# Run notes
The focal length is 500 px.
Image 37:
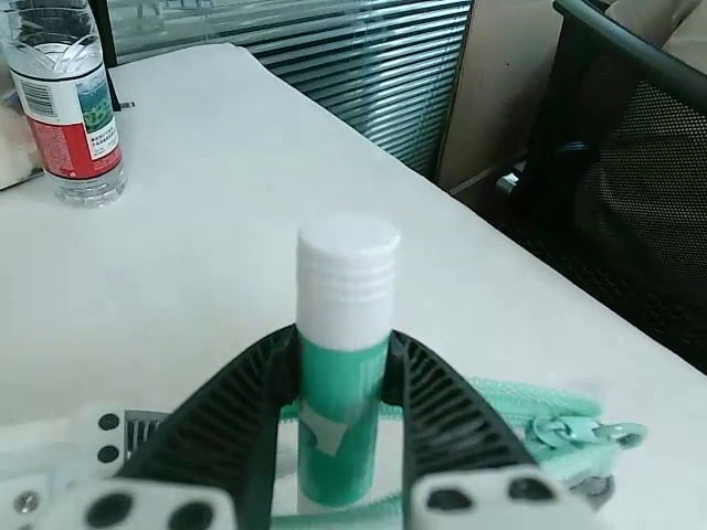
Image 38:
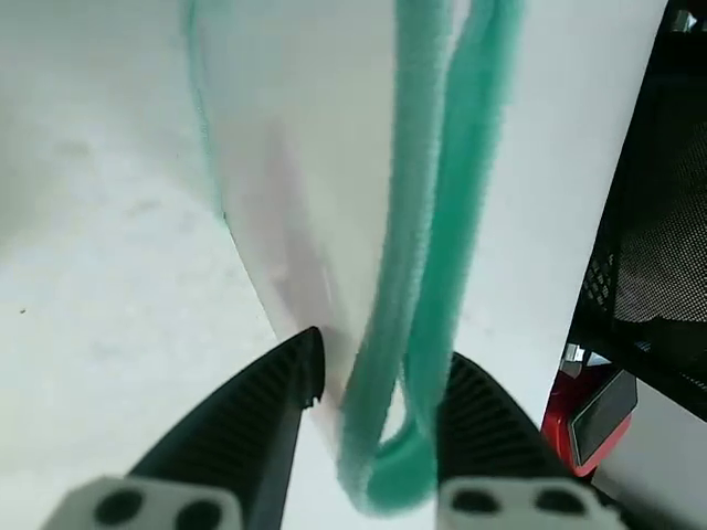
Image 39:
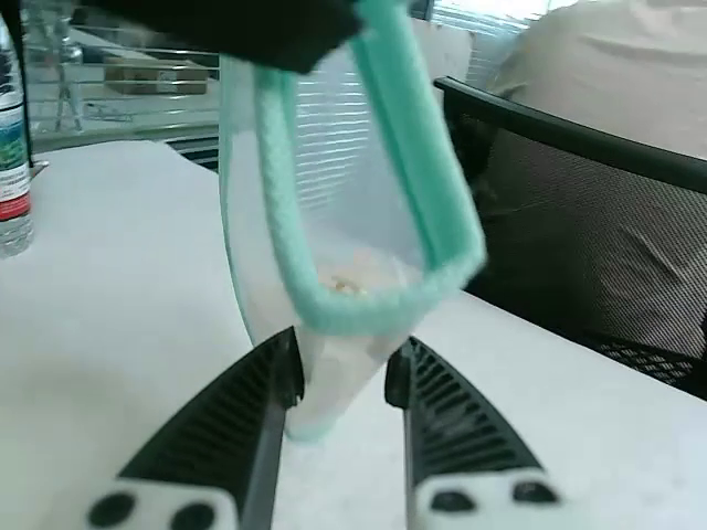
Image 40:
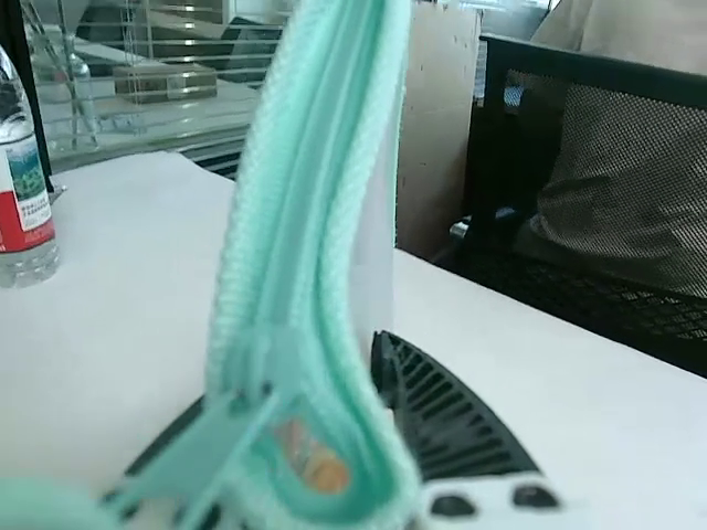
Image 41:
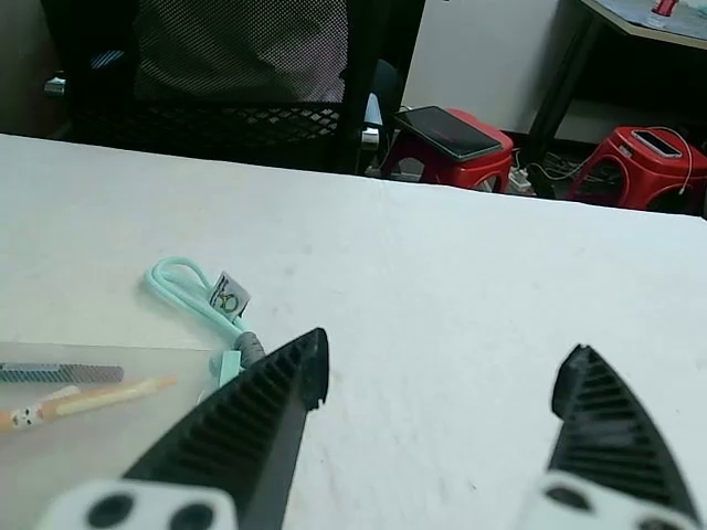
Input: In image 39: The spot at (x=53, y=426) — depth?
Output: 29.5 centimeters
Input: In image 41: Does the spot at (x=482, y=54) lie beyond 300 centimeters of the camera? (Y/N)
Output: N
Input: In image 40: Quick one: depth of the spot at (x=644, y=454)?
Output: 29.4 centimeters
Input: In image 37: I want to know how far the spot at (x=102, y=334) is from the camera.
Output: 36.3 centimeters
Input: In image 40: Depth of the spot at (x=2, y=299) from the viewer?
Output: 36.8 centimeters
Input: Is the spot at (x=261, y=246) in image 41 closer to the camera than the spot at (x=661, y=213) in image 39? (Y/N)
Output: Y
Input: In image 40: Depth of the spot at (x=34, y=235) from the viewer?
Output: 37.2 centimeters
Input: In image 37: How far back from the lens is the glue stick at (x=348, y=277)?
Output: 11.5 centimeters
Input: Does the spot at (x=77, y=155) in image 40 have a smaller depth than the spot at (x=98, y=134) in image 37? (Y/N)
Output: N
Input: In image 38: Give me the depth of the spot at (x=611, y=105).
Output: 41.9 centimeters
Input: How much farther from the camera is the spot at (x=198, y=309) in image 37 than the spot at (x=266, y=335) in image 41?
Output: 5.4 centimeters
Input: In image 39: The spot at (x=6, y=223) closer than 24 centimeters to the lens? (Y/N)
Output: N
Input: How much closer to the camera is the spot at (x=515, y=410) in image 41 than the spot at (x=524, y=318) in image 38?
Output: 13.2 centimeters
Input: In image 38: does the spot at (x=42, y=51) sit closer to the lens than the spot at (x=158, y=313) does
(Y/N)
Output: Y
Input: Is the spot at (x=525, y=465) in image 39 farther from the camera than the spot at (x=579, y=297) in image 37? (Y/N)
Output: N
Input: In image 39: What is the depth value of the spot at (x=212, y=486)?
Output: 7.9 centimeters
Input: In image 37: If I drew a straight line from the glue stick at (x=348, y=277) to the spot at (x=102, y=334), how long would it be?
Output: 31.4 centimeters
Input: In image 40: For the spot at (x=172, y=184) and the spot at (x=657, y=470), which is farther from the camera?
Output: the spot at (x=172, y=184)
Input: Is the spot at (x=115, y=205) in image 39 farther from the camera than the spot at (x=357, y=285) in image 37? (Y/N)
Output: Y
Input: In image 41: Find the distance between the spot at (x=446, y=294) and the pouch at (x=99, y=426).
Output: 25.4 centimeters
